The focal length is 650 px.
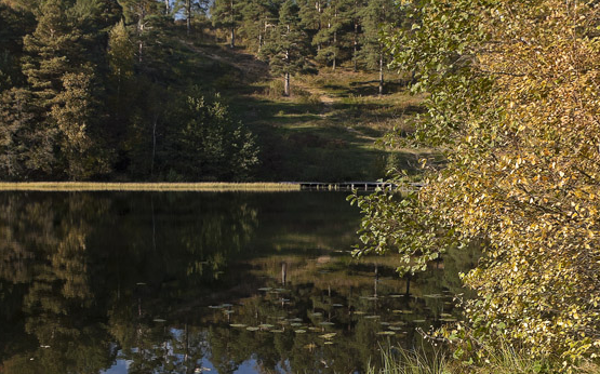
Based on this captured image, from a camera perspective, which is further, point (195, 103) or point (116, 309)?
point (195, 103)

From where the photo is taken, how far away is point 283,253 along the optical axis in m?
22.9

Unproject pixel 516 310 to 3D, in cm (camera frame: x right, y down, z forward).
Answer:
(245, 142, 778)

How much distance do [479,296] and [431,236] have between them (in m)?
1.00

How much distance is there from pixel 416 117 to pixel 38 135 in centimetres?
5488

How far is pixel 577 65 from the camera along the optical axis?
6803 mm

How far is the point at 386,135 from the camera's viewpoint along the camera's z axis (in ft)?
31.9

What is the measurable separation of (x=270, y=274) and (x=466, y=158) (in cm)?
1191

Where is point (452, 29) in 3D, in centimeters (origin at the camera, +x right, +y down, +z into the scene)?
(205, -214, 922)

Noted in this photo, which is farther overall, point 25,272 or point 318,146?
point 318,146

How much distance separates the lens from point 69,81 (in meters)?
59.1

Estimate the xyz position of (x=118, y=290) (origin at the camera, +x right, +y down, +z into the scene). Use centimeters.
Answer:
(-479, 272, 1674)

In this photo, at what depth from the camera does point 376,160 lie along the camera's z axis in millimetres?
71508

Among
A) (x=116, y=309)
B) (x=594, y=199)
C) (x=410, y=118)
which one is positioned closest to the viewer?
(x=594, y=199)

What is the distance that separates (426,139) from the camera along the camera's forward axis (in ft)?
31.7

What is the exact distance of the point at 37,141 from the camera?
58.9m

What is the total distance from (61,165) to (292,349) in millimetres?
54112

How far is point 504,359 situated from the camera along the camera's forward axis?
935cm

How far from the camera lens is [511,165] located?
7.18 m

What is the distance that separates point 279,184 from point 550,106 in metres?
57.0

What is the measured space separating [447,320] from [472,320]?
214 inches

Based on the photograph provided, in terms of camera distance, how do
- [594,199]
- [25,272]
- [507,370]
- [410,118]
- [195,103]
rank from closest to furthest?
[594,199], [507,370], [410,118], [25,272], [195,103]

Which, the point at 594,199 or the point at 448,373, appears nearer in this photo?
the point at 594,199
